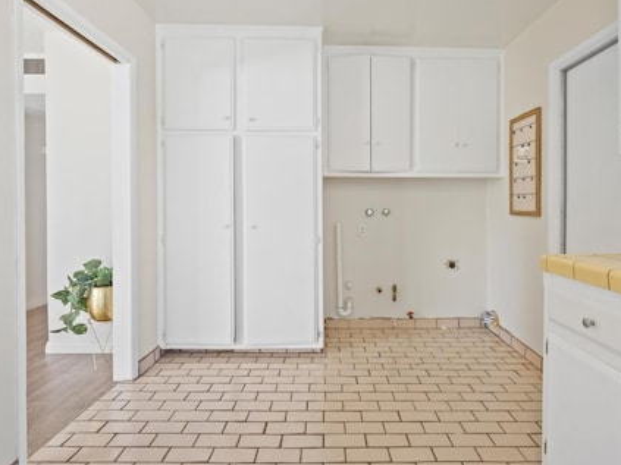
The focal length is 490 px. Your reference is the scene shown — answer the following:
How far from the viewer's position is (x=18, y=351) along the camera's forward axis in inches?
79.9

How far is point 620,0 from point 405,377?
7.68 feet

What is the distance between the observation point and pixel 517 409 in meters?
2.58

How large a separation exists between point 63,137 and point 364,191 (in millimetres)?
2430

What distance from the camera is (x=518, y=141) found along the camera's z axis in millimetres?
3568

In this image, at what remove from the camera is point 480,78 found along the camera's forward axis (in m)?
3.88

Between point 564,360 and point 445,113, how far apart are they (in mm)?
2653

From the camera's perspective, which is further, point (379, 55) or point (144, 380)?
point (379, 55)

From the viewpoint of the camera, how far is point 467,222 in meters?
4.29

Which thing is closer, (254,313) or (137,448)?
(137,448)

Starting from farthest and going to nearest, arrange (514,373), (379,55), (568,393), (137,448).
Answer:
1. (379,55)
2. (514,373)
3. (137,448)
4. (568,393)

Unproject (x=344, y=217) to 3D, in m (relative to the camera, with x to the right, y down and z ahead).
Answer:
(0.31, -0.14, 4.33)

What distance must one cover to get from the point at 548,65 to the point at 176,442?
307cm

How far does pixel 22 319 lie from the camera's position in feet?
6.66

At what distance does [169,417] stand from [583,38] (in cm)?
304

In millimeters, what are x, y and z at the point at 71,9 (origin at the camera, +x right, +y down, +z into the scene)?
(-1134, -1066, 2337)

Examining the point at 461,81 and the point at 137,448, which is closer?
the point at 137,448

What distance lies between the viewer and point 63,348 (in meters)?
3.78

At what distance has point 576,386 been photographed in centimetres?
159

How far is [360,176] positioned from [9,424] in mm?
2860

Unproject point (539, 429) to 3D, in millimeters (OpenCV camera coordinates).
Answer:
(1120, 956, 2351)

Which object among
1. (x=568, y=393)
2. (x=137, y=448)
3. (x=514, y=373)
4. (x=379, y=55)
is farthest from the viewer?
(x=379, y=55)

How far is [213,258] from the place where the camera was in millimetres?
3588
